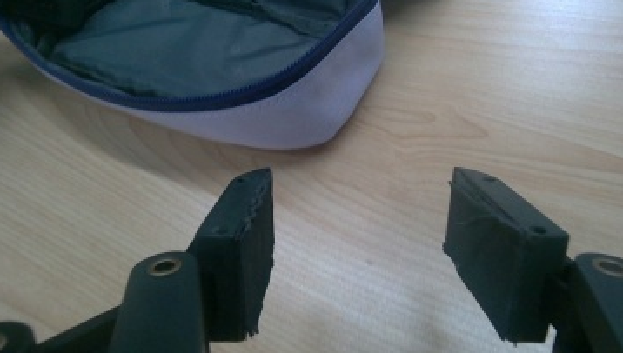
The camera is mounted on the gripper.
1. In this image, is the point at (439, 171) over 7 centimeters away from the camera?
yes
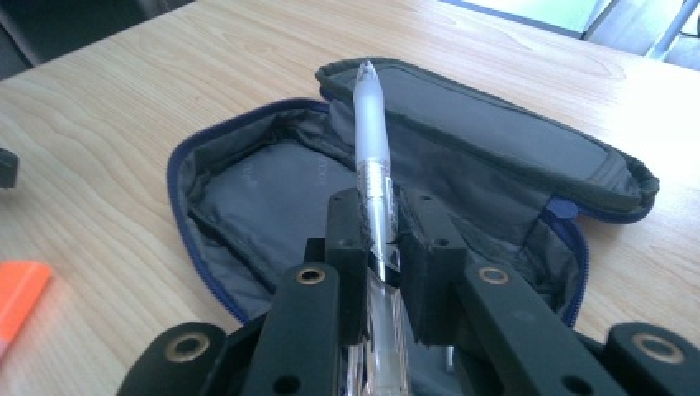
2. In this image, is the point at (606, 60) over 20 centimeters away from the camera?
yes
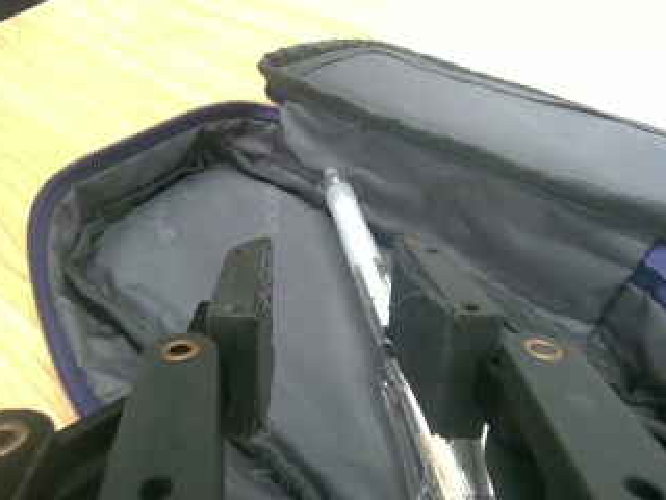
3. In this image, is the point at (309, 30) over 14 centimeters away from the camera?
yes
